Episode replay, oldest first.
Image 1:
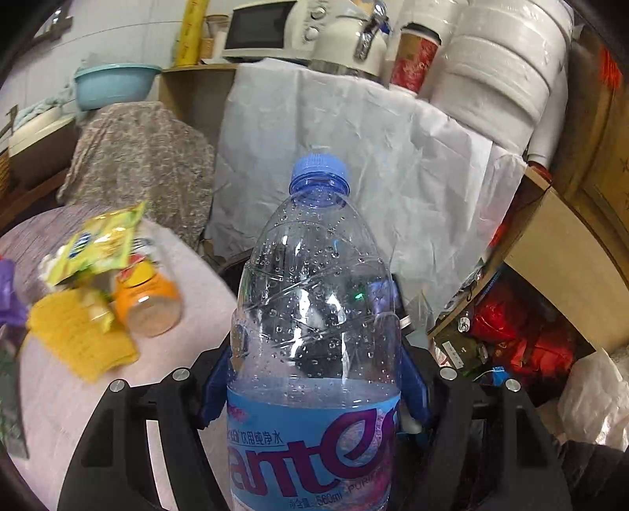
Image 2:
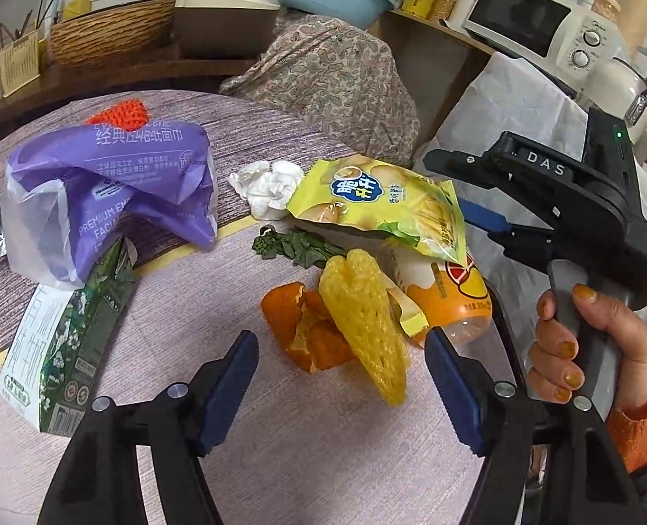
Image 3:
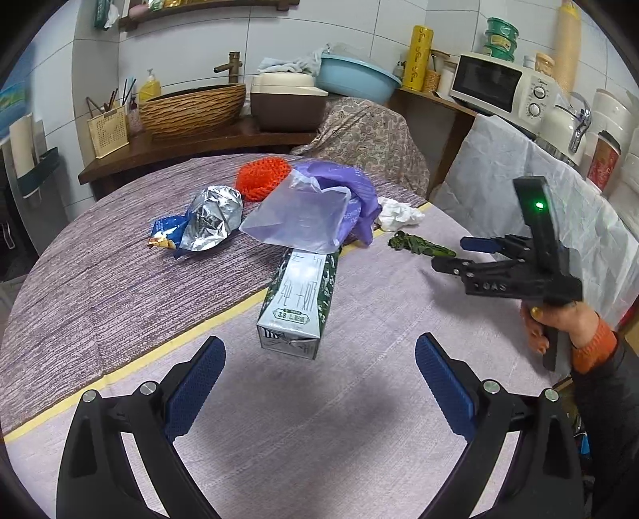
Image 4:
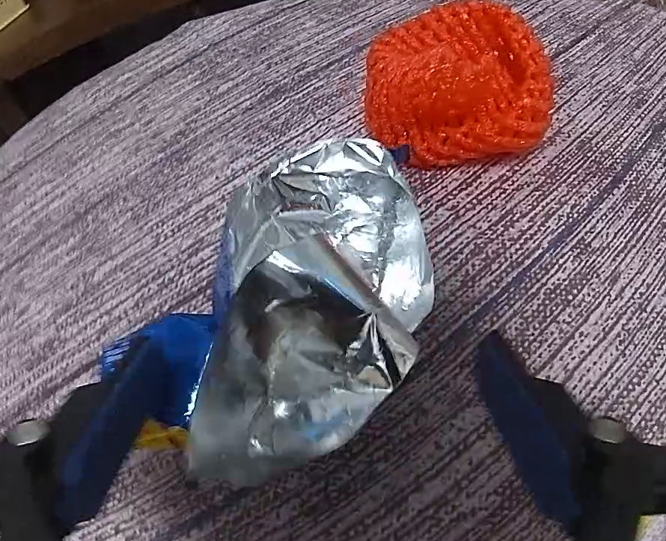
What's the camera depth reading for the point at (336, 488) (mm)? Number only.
131
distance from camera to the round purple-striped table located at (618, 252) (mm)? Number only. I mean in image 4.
154
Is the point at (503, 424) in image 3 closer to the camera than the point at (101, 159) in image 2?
Yes
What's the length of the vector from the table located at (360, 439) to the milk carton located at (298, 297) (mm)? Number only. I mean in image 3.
119
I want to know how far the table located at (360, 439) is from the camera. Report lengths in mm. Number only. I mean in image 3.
147
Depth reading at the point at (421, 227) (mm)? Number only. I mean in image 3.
355
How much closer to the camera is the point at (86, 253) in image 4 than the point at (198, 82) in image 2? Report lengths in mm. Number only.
323
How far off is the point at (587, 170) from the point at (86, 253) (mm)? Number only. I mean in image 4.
232
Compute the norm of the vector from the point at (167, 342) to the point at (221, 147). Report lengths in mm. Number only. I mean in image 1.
636
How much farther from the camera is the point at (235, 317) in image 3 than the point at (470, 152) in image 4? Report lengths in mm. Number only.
34
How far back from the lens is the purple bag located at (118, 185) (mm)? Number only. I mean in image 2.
111
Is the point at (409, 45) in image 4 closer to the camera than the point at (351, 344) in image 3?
Yes
